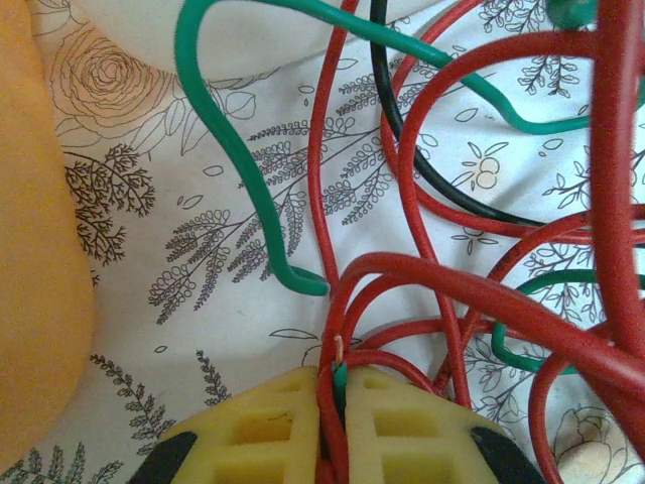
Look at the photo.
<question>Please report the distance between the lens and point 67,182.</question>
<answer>0.110 m.</answer>
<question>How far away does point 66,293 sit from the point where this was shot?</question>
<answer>0.087 m.</answer>
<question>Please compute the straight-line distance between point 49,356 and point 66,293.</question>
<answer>0.014 m.</answer>
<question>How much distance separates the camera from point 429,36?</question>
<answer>0.108 m.</answer>
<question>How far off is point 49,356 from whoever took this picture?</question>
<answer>0.081 m.</answer>
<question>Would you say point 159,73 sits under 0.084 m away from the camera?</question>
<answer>No.</answer>
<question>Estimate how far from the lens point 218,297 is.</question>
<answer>0.102 m.</answer>
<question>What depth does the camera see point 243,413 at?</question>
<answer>0.071 m.</answer>
